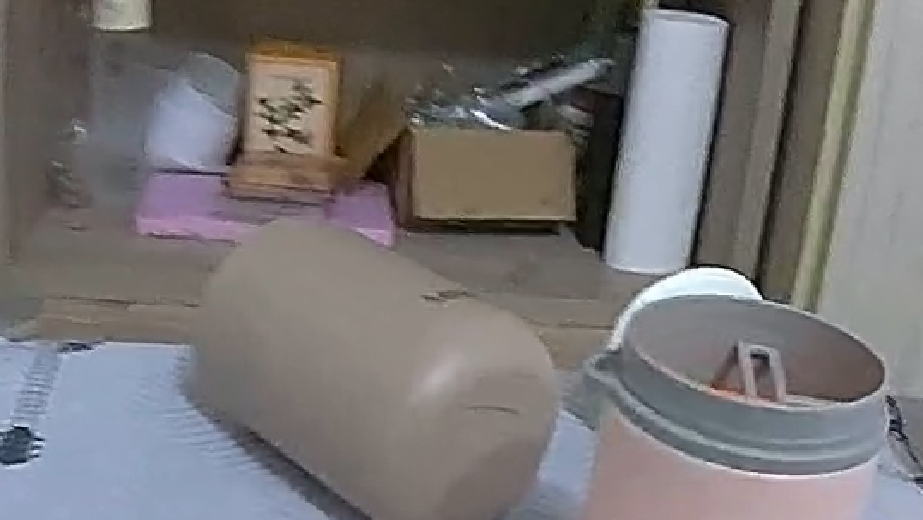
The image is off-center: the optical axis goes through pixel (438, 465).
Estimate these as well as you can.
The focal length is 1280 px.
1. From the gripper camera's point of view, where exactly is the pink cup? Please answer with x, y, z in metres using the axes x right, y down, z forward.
(0.058, 0.013, 0.247)
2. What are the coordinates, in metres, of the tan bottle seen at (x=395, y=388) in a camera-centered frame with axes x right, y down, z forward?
(-0.014, 0.012, 0.364)
